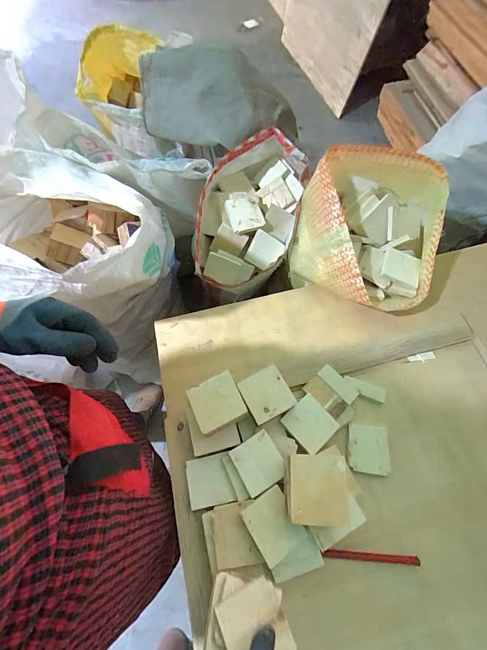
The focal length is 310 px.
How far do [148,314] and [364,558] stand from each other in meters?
0.740

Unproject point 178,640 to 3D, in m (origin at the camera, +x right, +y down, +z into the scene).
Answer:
(-0.203, 0.988, 0.963)

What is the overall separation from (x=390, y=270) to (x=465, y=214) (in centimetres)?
58.1

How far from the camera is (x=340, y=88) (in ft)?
7.188

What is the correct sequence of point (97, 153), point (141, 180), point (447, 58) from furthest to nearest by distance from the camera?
point (447, 58) → point (97, 153) → point (141, 180)

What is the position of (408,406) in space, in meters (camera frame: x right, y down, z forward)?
(0.339, 0.166, 0.630)

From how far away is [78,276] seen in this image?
0.489 metres

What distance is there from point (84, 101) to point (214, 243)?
73.4 centimetres

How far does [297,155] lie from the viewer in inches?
33.66

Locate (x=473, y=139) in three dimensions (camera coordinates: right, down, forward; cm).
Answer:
(71.1, -57.4, 95.1)

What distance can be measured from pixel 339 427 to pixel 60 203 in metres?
0.979

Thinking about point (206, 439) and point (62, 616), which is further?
point (206, 439)

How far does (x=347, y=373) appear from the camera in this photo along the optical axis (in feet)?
2.189

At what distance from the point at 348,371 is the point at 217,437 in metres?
0.310

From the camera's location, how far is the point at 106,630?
0.372 m

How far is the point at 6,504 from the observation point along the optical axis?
207mm

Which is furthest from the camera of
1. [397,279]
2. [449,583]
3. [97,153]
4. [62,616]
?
[97,153]

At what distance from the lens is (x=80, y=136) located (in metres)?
1.011

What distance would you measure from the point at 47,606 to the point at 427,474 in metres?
0.604

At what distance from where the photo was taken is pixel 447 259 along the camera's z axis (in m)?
0.788

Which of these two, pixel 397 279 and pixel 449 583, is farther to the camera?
pixel 397 279

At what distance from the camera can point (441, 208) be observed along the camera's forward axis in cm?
71.1
